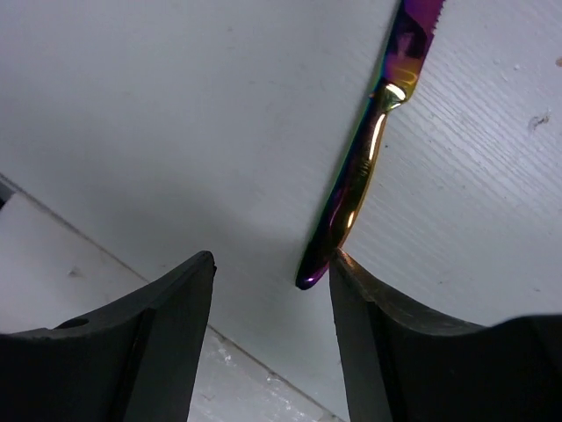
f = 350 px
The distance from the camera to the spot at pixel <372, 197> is 7 inches.
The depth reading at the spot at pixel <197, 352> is 5 inches.
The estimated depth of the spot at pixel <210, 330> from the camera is 7 inches.
